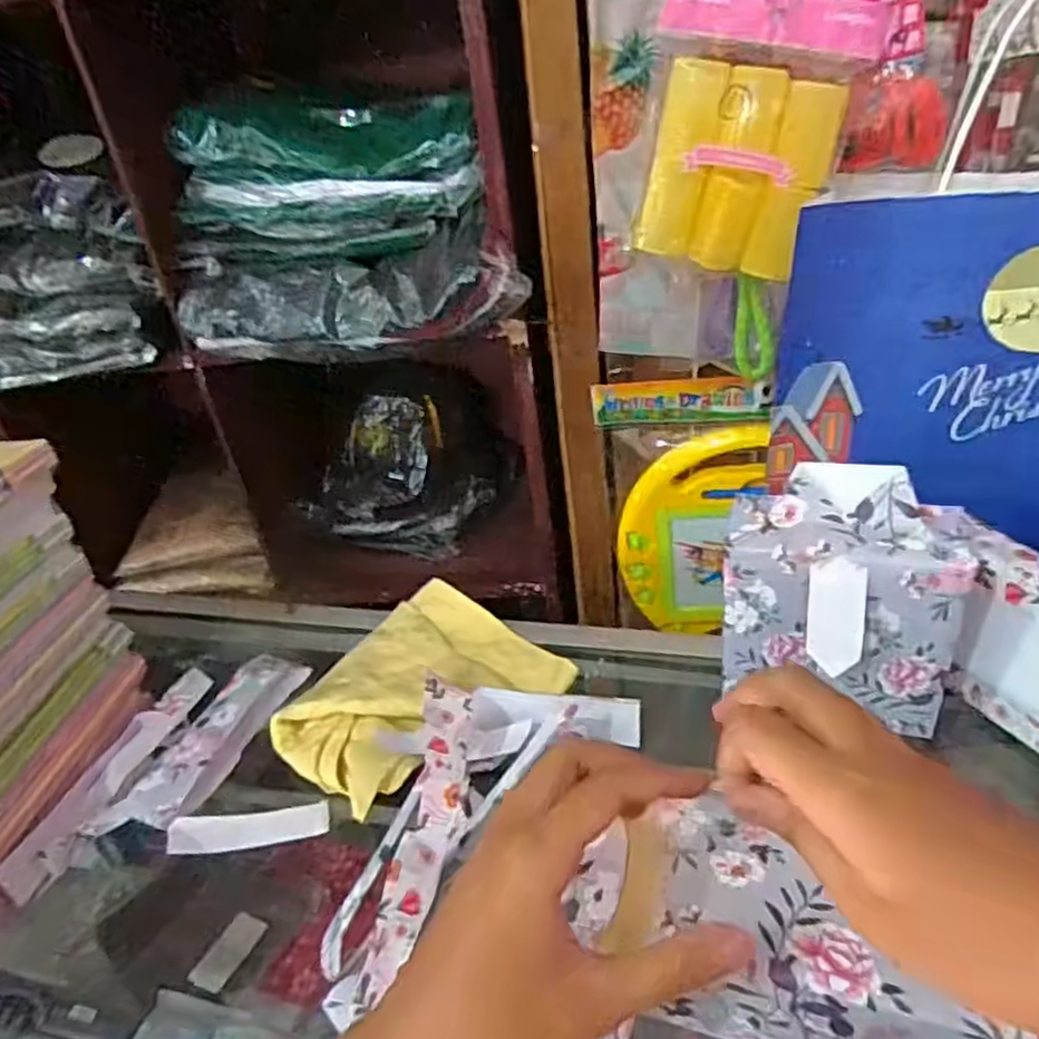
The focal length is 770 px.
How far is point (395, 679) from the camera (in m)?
0.554
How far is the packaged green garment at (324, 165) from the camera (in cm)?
72.2
